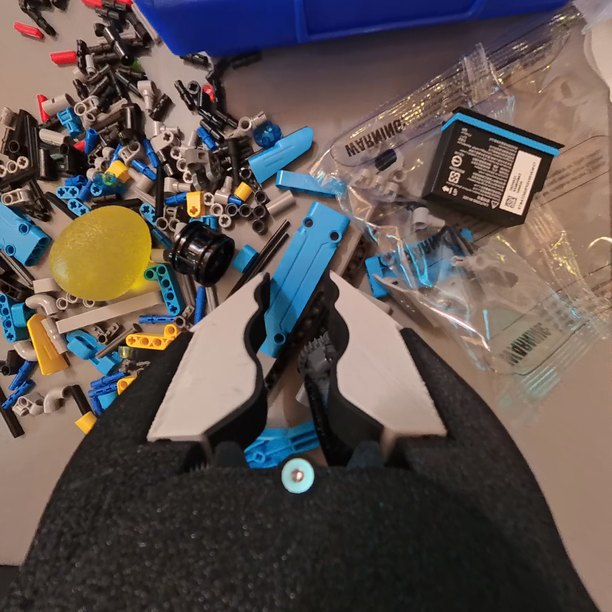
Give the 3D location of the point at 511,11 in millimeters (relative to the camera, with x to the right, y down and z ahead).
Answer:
(94, -136, 125)

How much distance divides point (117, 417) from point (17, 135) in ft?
0.686

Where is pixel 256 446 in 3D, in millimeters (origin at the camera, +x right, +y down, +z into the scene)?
(-29, 81, 158)

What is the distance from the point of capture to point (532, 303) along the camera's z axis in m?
0.148

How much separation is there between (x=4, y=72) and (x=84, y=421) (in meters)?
0.222

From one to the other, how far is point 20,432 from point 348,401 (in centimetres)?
23.5

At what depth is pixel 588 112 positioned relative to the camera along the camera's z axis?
0.465ft

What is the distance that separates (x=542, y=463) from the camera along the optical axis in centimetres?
15.6

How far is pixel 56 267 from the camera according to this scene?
0.132m

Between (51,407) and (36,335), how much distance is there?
47 millimetres

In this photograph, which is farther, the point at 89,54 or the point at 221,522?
the point at 89,54

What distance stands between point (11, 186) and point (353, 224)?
0.693 ft

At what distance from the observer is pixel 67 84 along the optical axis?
0.161 meters

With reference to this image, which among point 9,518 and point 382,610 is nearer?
point 382,610

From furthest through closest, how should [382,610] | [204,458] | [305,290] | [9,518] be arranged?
[9,518]
[305,290]
[204,458]
[382,610]

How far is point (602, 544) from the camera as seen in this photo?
15.7 centimetres

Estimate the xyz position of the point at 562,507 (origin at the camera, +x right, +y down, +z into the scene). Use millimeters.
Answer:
(143, 112, 157)

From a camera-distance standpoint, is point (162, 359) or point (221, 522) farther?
point (162, 359)

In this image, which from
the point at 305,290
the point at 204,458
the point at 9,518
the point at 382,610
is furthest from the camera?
the point at 9,518

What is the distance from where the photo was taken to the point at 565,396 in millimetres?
153

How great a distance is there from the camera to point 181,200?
0.157 m

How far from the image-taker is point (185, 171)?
0.156 m
